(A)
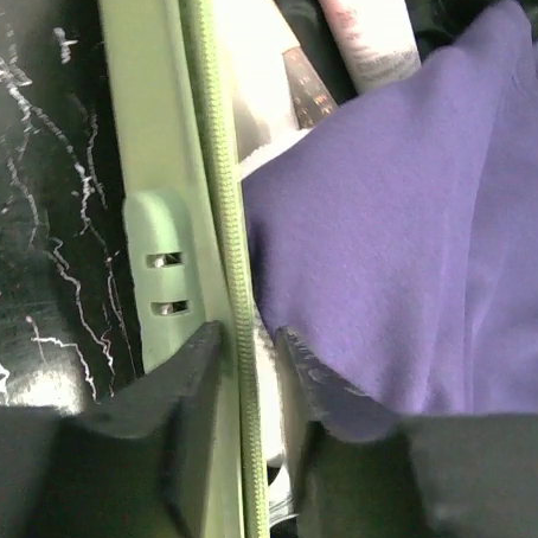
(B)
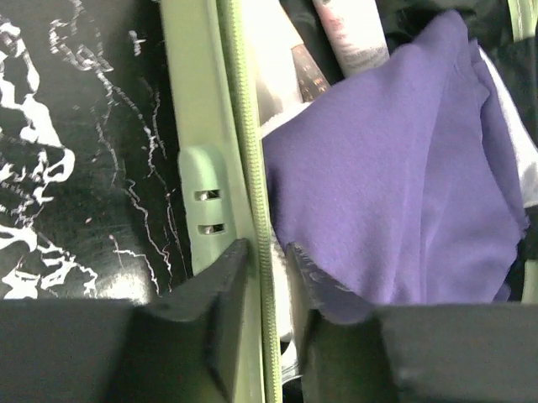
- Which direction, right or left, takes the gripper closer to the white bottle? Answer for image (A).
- Right
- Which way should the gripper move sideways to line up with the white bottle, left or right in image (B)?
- Right
